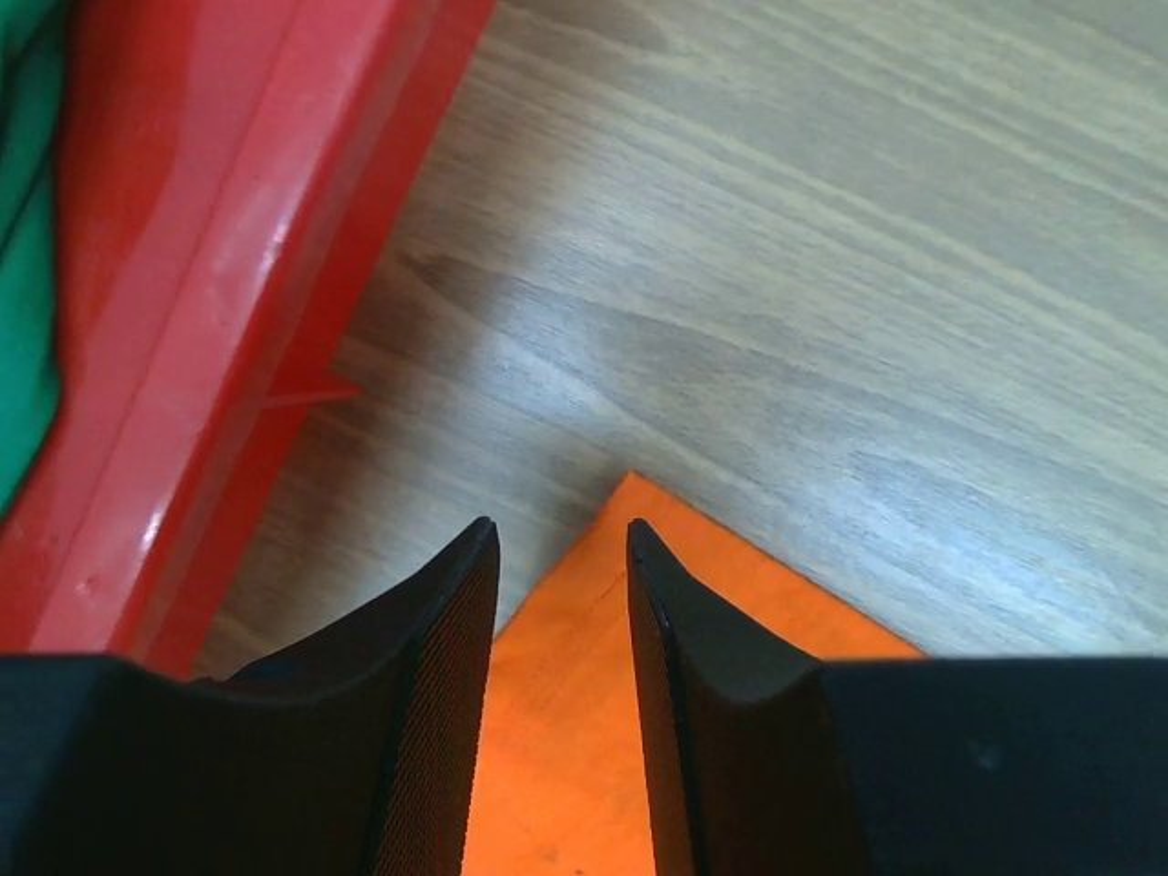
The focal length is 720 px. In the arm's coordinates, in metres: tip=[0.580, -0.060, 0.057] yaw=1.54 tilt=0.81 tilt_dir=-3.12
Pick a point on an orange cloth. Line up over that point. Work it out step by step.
Orange cloth: pixel (561, 803)
Going straight down, the gripper lands at: (570, 511)
Error right in the picture ≈ -0.004 m
Error up in the picture ≈ -0.079 m
Picture right, in the arm's axes = (cos(yaw), sin(yaw)) = (cos(1.54), sin(1.54)) = (0.031, 1.000)
Picture up, in the arm's axes = (-sin(yaw), cos(yaw)) = (-1.000, 0.031)
Move = error right × picture right + error up × picture up = -0.004 × (0.031, 1.000) + (-0.079) × (-1.000, 0.031) = (0.079, -0.006) m
Target = tip + move = (0.580, -0.060) + (0.079, -0.006) = (0.659, -0.066) m
Length of the move = √(0.079² + (-0.006)²) = 0.079 m
Lined up before moving (within 0.02 m)? 0.079 ≥ 0.02, so no
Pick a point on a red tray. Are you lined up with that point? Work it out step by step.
Red tray: pixel (245, 141)
Going straight down, the gripper lands at: (570, 511)
Error right in the picture ≈ -0.040 m
Error up in the picture ≈ 0.066 m
Picture right, in the arm's axes = (cos(yaw), sin(yaw)) = (cos(1.54), sin(1.54)) = (0.031, 1.000)
Picture up, in the arm's axes = (-sin(yaw), cos(yaw)) = (-1.000, 0.031)
Move = error right × picture right + error up × picture up = -0.040 × (0.031, 1.000) + 0.066 × (-1.000, 0.031) = (-0.067, -0.038) m
Target = tip + move = (0.580, -0.060) + (-0.067, -0.038) = (0.513, -0.098) m
Length of the move = √((-0.067)² + (-0.038)²) = 0.077 m
Lined up (within 0.02 m)? 0.077 ≥ 0.02, so no
